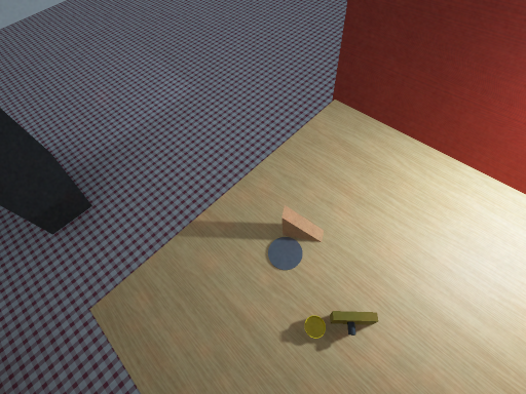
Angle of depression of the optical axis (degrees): 58°
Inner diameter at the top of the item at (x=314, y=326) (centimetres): 5.0 centimetres
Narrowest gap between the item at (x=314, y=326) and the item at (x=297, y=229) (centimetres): 21.2 centimetres
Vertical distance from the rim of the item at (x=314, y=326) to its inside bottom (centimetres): 1.6 centimetres
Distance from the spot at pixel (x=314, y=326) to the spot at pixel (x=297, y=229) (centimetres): 25.7 centimetres
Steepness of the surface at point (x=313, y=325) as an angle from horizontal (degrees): 0°
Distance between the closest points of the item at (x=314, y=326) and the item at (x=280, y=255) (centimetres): 13.6 centimetres
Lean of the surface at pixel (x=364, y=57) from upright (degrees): 0°
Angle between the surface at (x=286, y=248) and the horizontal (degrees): 0°
